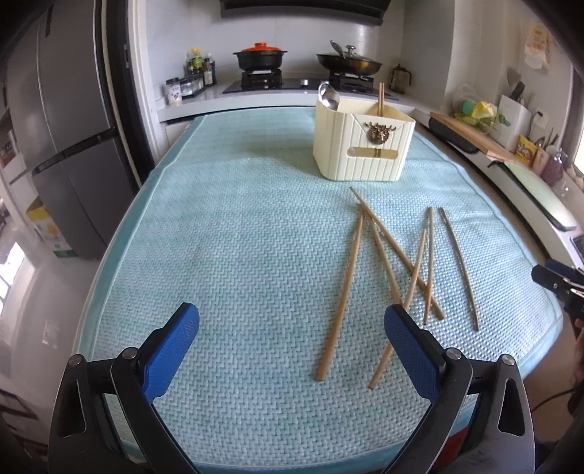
(1) Tell me the distance from the camera to pixel <389, 394>.
Solution: Approximately 0.155 m.
(2) how far away is pixel <216, 191> from the camera in this shot
Solution: 0.361 m or so.
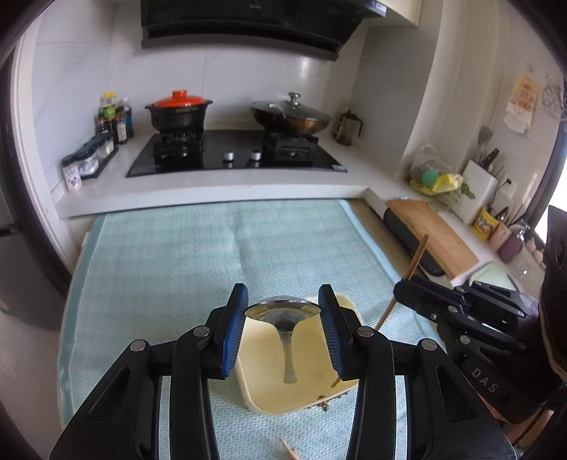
(3) Tell me the distance from the camera to pixel <153, 257>.
Solution: Approximately 0.420 m.
(4) how far away is pixel <257, 147> from the camera in this shot
Solution: 0.800 m or so.
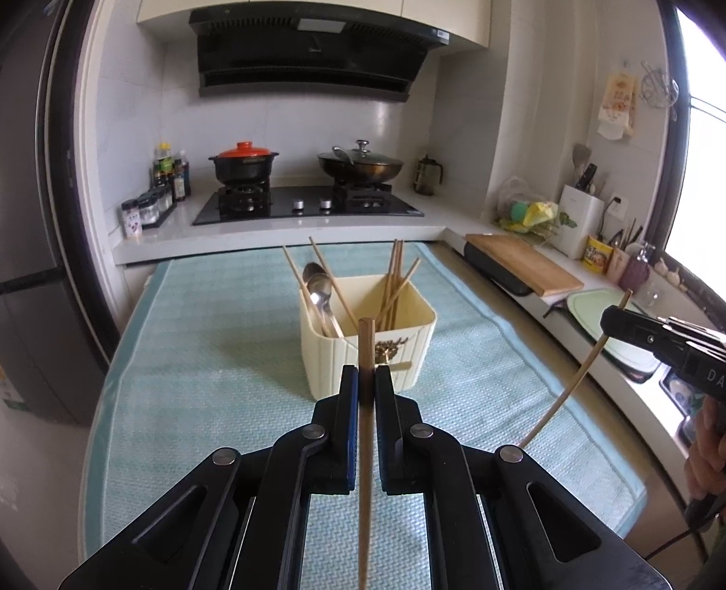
(5) Tell me the distance from the camera to pixel <436, 202>.
Solution: Approximately 1.193 m.
(6) how far away is pixel <367, 71> from the camera in this shot
Solution: 0.926 m or so.
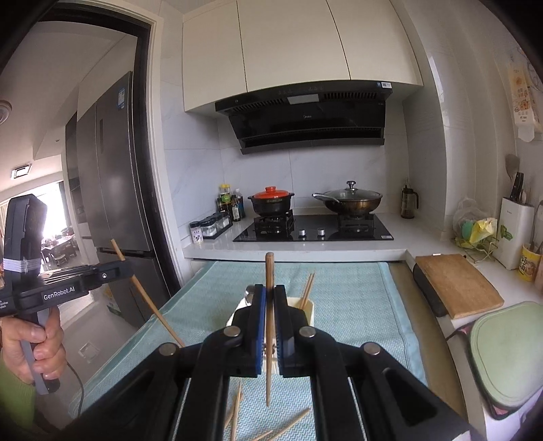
(7) Tell me the distance from the camera to pixel <239, 144>.
Solution: Approximately 1.338 m.
(8) how far away is pixel <405, 97> from the camera in this shot
Solution: 0.823 m or so.
